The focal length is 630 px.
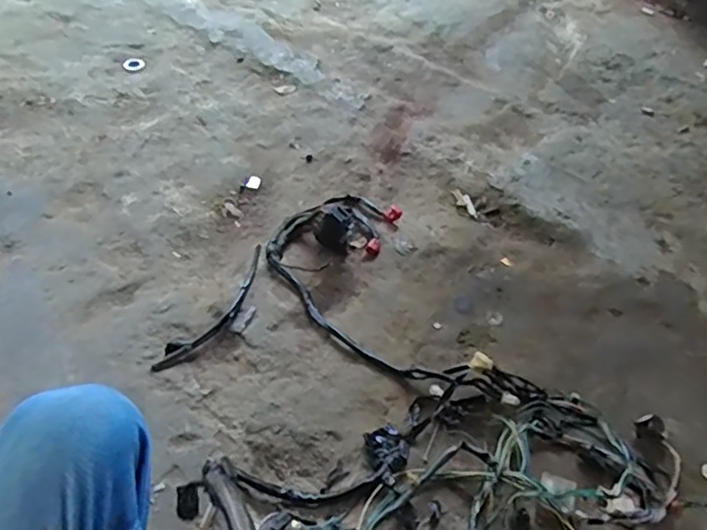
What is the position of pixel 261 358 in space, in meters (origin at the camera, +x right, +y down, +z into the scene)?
(-0.137, 0.140, 0.943)

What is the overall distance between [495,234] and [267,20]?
0.82 m

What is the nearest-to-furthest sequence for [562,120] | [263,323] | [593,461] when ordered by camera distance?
[593,461]
[263,323]
[562,120]

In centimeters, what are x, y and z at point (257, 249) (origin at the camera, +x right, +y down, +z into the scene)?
(-16.4, -2.6, 107.5)

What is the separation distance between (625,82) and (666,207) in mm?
417

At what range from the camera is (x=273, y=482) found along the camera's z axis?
2.768 feet

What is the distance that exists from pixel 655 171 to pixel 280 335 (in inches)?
32.40

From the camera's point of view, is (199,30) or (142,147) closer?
(142,147)

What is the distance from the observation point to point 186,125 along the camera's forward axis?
1290 mm

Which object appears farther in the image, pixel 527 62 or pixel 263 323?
pixel 527 62

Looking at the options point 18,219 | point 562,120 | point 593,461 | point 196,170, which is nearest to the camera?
point 593,461

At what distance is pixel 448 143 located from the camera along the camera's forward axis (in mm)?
1310

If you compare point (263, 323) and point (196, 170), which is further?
point (196, 170)

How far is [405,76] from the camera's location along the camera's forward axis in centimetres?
147.7

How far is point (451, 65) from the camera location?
1523mm

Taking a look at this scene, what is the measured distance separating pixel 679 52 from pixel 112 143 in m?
1.31

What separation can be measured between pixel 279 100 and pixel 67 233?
53.3 cm

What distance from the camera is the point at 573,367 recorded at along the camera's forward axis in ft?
3.17

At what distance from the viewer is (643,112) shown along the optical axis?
1406mm

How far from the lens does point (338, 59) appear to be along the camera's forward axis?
1499 millimetres

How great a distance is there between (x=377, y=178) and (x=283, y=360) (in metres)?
0.45

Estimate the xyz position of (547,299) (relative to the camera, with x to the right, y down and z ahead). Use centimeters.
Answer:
(32.2, 5.8, 105.3)

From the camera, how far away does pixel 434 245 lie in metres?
1.12
